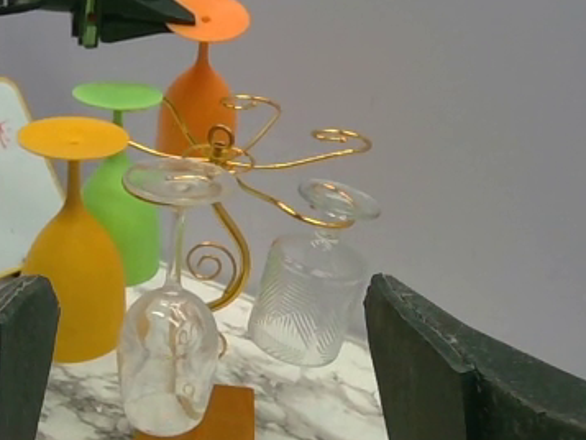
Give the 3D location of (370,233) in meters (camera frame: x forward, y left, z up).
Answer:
(0.841, -0.098, -0.018)

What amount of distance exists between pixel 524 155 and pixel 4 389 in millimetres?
699

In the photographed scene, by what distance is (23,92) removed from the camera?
1.014 metres

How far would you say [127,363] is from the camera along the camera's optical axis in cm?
41.5

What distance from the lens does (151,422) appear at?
42.6 centimetres

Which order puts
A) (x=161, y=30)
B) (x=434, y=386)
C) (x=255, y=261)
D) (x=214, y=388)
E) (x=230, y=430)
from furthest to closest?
(x=255, y=261)
(x=214, y=388)
(x=230, y=430)
(x=161, y=30)
(x=434, y=386)

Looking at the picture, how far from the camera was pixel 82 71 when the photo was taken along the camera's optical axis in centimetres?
94.8

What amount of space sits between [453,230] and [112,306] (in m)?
0.460

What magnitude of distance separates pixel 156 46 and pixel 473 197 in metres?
0.464

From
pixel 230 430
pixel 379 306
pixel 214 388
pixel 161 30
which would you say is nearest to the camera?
pixel 379 306

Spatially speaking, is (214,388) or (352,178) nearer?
(214,388)

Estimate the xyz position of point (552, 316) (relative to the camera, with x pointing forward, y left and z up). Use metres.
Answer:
(0.783, -0.302, -0.112)

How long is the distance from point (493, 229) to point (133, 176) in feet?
1.671

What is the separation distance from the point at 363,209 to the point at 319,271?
50 mm

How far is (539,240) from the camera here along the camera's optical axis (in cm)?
75.8

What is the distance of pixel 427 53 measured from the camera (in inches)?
28.80

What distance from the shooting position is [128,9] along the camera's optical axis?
0.515 meters

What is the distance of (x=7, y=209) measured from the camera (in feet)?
2.857

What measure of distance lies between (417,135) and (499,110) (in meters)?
0.094

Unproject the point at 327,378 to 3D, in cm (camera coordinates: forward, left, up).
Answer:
(79.7, -4.1, -19.3)

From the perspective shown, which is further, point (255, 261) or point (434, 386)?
point (255, 261)

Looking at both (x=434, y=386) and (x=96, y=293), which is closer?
(x=434, y=386)

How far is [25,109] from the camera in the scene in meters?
0.938
